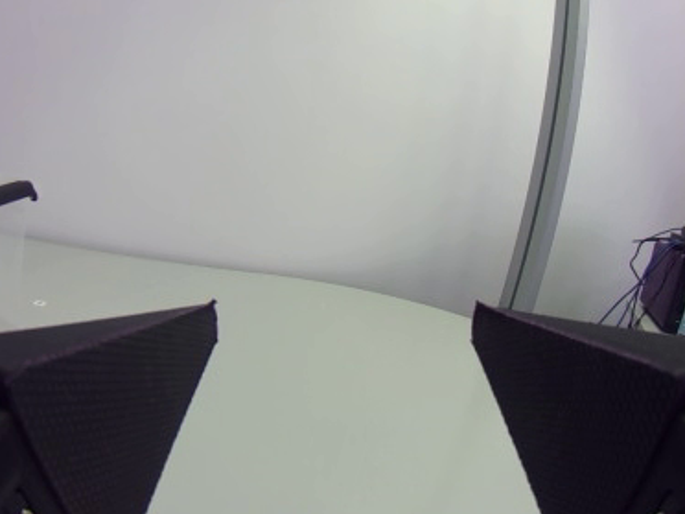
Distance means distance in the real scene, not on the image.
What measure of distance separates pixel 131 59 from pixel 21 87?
247 mm

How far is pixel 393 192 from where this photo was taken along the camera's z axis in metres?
0.86

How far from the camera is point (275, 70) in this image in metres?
0.72

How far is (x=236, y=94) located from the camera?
717mm

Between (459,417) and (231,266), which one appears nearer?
(459,417)

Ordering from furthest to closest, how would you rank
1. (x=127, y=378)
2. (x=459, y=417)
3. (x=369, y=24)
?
(x=369, y=24), (x=459, y=417), (x=127, y=378)

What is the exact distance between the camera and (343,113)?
30.73 inches

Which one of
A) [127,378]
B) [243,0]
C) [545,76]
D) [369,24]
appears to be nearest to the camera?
[127,378]

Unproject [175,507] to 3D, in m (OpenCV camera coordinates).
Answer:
(-0.121, 0.188, 0.252)

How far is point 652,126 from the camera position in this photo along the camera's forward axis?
105.1cm

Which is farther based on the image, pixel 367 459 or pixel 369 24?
pixel 369 24

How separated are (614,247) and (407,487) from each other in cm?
115.6

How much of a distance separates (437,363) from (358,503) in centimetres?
30.2

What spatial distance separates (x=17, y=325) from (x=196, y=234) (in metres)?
0.42

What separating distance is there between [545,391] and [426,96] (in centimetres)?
83.5

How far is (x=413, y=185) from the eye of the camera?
863 millimetres

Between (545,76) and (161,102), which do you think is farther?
(545,76)

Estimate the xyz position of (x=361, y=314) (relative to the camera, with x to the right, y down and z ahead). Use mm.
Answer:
(32, 97, 706)

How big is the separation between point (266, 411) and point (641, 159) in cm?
131.4

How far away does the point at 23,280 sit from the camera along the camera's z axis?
1.630ft

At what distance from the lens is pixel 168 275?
27.11 inches

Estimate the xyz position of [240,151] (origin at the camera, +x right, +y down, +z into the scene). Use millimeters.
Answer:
(-192, -193, 750)

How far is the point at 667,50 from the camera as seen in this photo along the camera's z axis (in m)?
0.99
